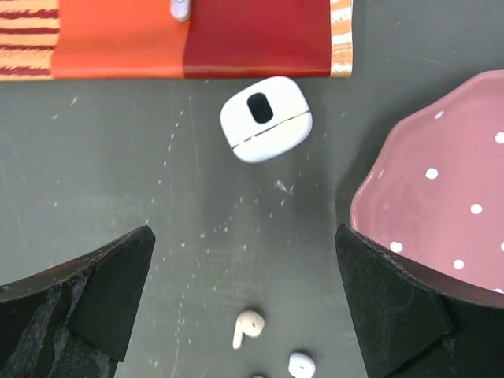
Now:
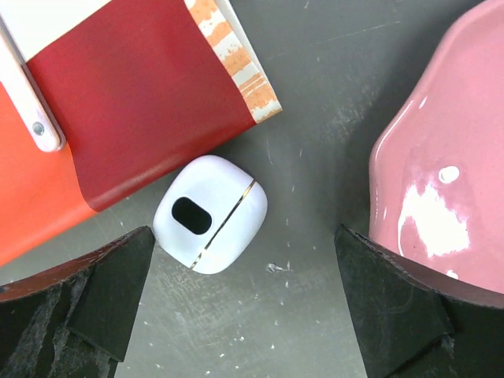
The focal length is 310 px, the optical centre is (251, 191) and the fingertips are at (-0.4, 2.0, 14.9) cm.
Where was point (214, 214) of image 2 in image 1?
[275, 114]
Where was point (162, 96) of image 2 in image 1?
[277, 23]
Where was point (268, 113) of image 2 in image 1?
[341, 71]
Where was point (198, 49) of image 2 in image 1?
[320, 6]
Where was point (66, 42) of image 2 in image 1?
out of view
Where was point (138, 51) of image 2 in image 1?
out of view
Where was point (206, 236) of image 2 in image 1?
[261, 127]
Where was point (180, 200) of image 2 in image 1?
[258, 94]
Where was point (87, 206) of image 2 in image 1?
[180, 69]
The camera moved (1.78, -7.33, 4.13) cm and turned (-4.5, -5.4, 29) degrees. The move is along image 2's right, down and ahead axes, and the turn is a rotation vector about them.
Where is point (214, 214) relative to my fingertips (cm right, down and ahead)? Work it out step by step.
Same point in image 1: (275, 114)
Lens distortion: small
With the camera's turn undone = (275, 114) rotated by (4.5, 5.4, -29) degrees = (256, 79)
Parallax in y = 79 - 214 = -135 px
Pixels from centre = 79 - 191 = -112 px
Depth = (focal length * move down - pixels from centre * move ahead) / parallax = (310 * (-7.33) - (-112) * 4.13) / (-135) = (-2272.3 - (-462.56)) / (-135) = -1809.74 / (-135) = 13.4 cm
Right of the camera = (x - centre x) * depth / focal length = (214 - 251) * 13.4 / 310 = -1.6 cm
Down from the camera = (y - centre y) * depth / focal length = (214 - 191) * 13.4 / 310 = 1.0 cm
Offset = (right, down, depth) - fingertips = (-1.6, 1.0, 13.4) - (-0.4, 2.0, 14.9) = (-1.2, -1.0, -1.5) cm
Is that point where the fingertips would close? maybe
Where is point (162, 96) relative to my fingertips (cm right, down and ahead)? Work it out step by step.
Same point in image 1: (277, 23)
Lens distortion: small
With the camera's turn undone = (277, 23) rotated by (4.5, 5.4, -29) degrees = (212, -7)
Parallax in y = -7 - 96 = -103 px
Pixels from centre = -7 - 191 = -198 px
Depth = (focal length * move down - pixels from centre * move ahead) / parallax = (310 * (-7.33) - (-198) * 4.13) / (-103) = (-2272.3 - (-817.74)) / (-103) = -1454.56 / (-103) = 14.1 cm
Right of the camera = (x - centre x) * depth / focal length = (162 - 251) * 14.1 / 310 = -4.0 cm
Down from the camera = (y - centre y) * depth / focal length = (96 - 191) * 14.1 / 310 = -4.3 cm
Offset = (right, down, depth) - fingertips = (-4.0, -4.3, 14.1) - (-0.4, 2.0, 14.9) = (-3.6, -6.3, -0.8) cm
Is that point where the fingertips would close? no
